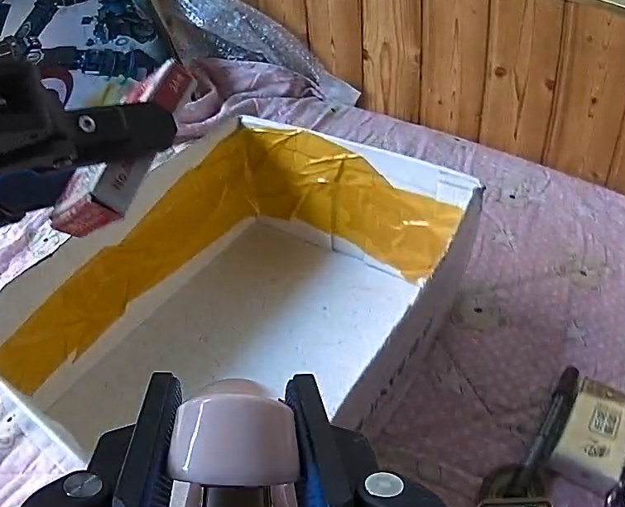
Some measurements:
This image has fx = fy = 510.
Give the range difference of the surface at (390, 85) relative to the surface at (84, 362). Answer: 12in
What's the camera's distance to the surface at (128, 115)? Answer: 6in
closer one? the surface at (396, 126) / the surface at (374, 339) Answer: the surface at (374, 339)
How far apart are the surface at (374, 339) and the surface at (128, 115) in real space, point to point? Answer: 12in
